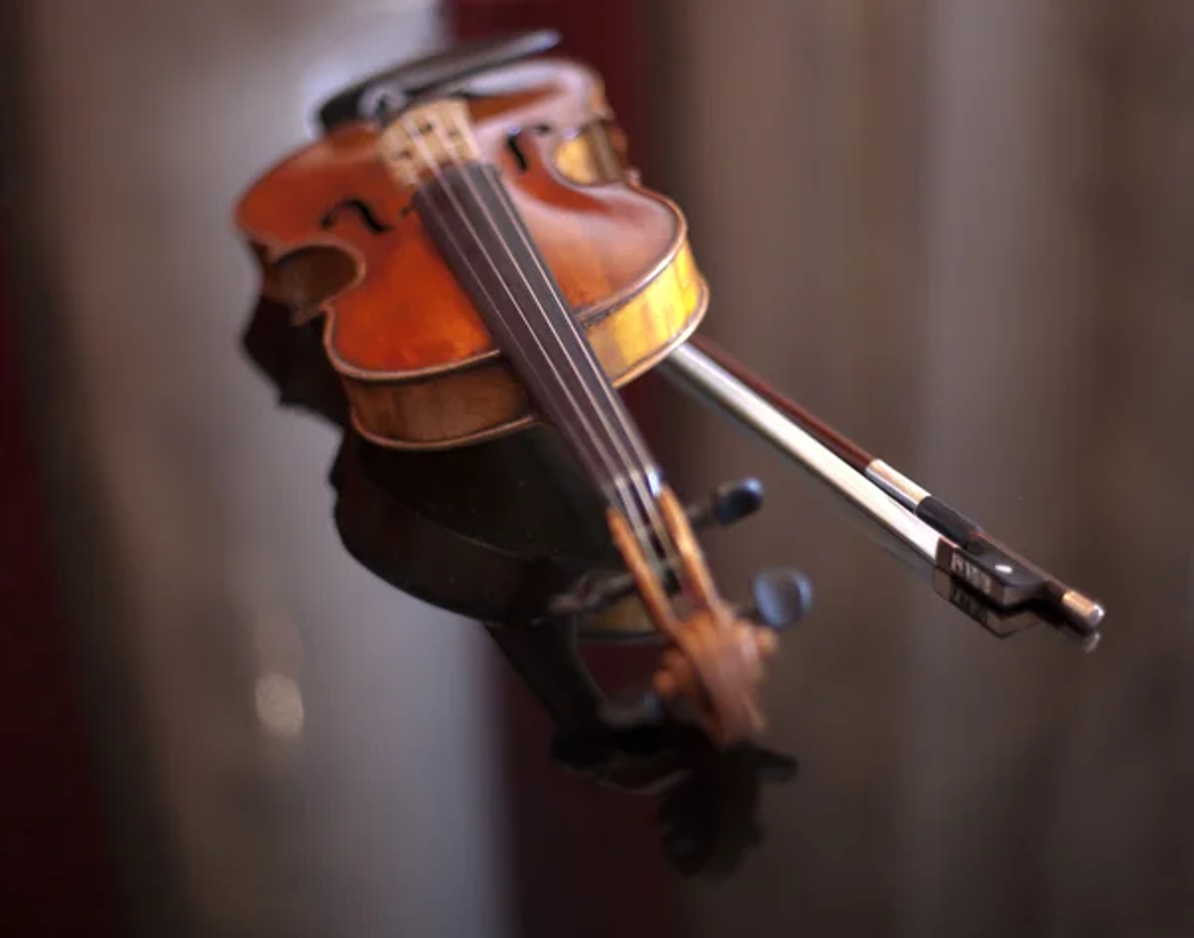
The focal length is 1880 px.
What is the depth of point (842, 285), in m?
1.01
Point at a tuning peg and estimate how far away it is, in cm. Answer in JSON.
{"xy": [779, 598], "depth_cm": 67.4}
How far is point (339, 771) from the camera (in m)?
0.69
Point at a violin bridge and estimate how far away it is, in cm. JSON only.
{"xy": [428, 140], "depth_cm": 97.8}
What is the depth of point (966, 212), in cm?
104.4
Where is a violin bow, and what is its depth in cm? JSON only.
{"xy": [884, 492], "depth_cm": 75.5}
